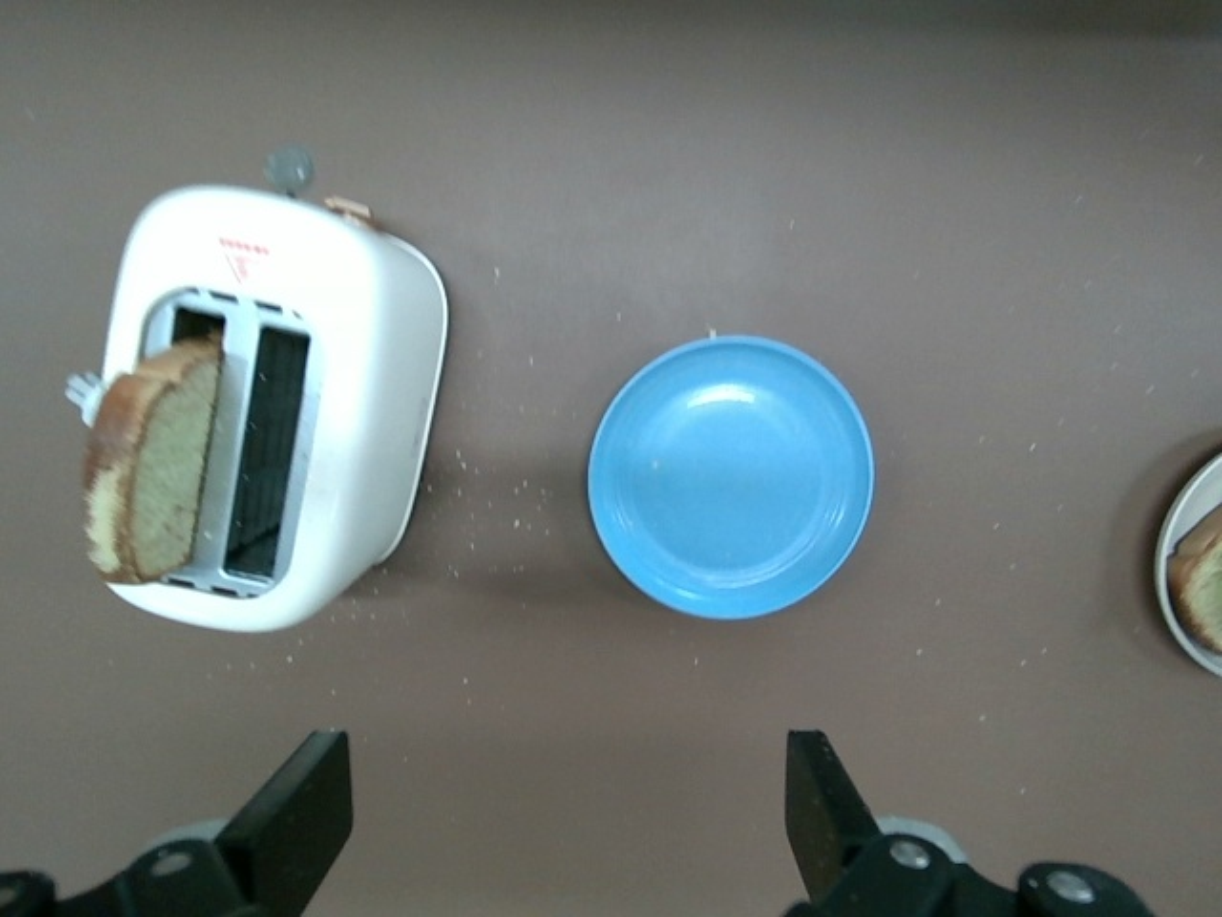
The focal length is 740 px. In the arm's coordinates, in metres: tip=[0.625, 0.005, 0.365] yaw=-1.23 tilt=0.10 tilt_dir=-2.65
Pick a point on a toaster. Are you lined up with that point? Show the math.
Toaster: at (325, 310)
Spot straight below the gripper: (595, 465)
Gap right in the image ~ -0.125 m
Gap up in the image ~ 0.104 m
Image right, in the arm's axes = (cos(yaw), sin(yaw)) = (cos(-1.23), sin(-1.23)) = (0.334, -0.942)
Image up, in the arm's axes = (-sin(yaw), cos(yaw)) = (0.942, 0.334)
Move = gap right * image right + gap up * image up = -0.125 * (0.334, -0.942) + 0.104 * (0.942, 0.334) = (0.056, 0.152) m
Target = tip + move = (0.625, 0.005) + (0.056, 0.152) = (0.681, 0.157) m
Length of the move = sqrt(0.056**2 + 0.152**2) = 0.162 m
Lined up (within 0.02 m)? 0.162 >= 0.02, so no
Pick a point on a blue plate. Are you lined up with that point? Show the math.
Blue plate: at (732, 459)
Spot straight below the gripper: (595, 465)
Gap right in the image ~ 0.097 m
Gap up in the image ~ -0.002 m
Image right, in the arm's axes = (cos(yaw), sin(yaw)) = (cos(-1.23), sin(-1.23)) = (0.334, -0.942)
Image up, in the arm's axes = (-sin(yaw), cos(yaw)) = (0.942, 0.334)
Move = gap right * image right + gap up * image up = 0.097 * (0.334, -0.942) + (-0.002) * (0.942, 0.334) = (0.031, -0.092) m
Target = tip + move = (0.625, 0.005) + (0.031, -0.092) = (0.656, -0.087) m
Length of the move = sqrt(0.031**2 + (-0.092)**2) = 0.097 m
Lined up (within 0.02 m)? 0.097 >= 0.02, so no
